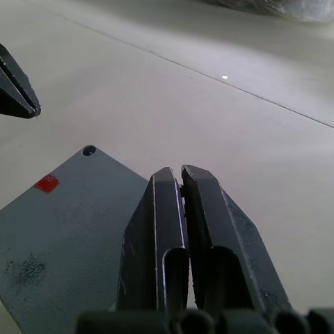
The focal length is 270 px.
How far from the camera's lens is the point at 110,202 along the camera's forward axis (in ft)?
0.394

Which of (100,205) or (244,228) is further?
(100,205)

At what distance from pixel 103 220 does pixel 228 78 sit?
222mm

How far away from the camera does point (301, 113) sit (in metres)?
0.239

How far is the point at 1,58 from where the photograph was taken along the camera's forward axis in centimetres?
13.2

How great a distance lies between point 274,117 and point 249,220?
18.8cm

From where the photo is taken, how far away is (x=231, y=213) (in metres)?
0.070

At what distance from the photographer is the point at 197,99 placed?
10.30 inches

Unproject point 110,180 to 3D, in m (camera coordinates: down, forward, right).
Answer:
(0.006, 0.129, -0.027)

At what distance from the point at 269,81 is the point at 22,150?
0.785 ft

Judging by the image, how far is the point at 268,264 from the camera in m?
0.061

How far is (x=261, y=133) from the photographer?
22.3 cm

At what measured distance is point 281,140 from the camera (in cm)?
21.6

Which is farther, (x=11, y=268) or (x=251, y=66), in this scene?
(x=251, y=66)

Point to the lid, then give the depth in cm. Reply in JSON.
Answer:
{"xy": [46, 244], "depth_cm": 10.9}

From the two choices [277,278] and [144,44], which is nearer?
[277,278]

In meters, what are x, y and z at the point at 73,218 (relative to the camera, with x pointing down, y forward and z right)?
(0.022, 0.116, -0.041)

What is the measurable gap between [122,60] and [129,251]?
0.299 metres
